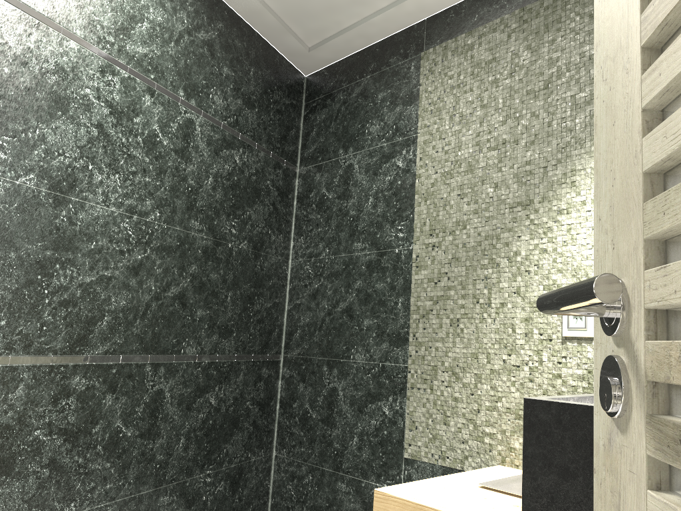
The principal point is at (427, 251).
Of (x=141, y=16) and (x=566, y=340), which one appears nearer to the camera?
(x=566, y=340)

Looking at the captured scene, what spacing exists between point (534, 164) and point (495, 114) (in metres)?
0.33

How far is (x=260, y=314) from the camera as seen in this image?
10.4 ft

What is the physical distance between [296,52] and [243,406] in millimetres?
1991

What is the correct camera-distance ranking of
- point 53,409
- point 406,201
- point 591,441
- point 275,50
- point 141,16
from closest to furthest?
1. point 591,441
2. point 53,409
3. point 141,16
4. point 406,201
5. point 275,50

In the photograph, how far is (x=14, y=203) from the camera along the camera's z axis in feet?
6.07

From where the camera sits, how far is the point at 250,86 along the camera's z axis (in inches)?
121

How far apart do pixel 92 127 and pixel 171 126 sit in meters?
0.42

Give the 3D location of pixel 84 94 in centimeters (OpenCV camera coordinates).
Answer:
(-124, -56, 210)

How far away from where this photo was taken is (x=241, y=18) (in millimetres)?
3008

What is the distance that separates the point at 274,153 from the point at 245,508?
75.6 inches

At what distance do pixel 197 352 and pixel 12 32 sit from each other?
4.76ft

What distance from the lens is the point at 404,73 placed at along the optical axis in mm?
2985

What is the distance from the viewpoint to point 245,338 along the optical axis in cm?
303

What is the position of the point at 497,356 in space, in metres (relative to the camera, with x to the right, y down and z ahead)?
(0.28, 0.42, 2.32)

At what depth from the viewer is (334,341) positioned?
306 cm

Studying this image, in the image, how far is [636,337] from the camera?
56cm

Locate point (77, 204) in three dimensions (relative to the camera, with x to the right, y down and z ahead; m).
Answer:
(-1.25, -0.17, 2.07)

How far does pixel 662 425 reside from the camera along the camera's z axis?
1.63 ft

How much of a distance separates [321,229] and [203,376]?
101 centimetres

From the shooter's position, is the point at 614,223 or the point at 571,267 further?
the point at 571,267

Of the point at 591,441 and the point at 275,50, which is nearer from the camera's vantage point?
the point at 591,441

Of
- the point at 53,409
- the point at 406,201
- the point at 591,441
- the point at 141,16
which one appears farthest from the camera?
the point at 406,201
